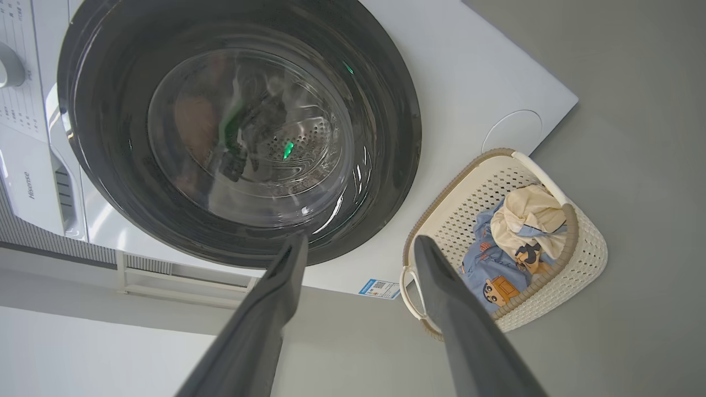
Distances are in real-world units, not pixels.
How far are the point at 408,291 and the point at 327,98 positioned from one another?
357 mm

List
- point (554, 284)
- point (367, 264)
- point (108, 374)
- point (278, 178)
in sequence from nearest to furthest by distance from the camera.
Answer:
point (554, 284), point (278, 178), point (367, 264), point (108, 374)

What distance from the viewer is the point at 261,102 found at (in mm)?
405

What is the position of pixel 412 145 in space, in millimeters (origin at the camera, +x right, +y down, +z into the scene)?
(86, -73, 390)

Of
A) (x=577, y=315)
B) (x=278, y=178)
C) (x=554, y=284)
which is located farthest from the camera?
(x=278, y=178)

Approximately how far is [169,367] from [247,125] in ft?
4.80

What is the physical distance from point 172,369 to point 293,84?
155.9 cm

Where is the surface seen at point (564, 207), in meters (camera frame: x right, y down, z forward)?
(0.236, 0.012, 0.298)

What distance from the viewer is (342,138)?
0.43 m

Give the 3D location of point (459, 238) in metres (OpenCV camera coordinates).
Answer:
(0.216, 0.084, 0.550)

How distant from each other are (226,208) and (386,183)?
0.948 feet

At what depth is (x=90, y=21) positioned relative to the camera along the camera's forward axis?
26.0 centimetres

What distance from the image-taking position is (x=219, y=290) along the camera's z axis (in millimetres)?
1630

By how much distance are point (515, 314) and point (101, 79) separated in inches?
22.82

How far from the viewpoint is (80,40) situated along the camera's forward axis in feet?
0.88

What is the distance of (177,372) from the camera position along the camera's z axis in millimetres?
1297

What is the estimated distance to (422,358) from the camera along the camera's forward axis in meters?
0.59

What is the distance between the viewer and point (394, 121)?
14.43 inches

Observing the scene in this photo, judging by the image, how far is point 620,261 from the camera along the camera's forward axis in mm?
340

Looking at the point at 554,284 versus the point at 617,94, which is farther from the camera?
the point at 617,94

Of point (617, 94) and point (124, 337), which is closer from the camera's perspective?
point (617, 94)

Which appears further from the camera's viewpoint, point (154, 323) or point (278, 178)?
point (154, 323)

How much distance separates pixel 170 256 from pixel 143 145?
222 millimetres
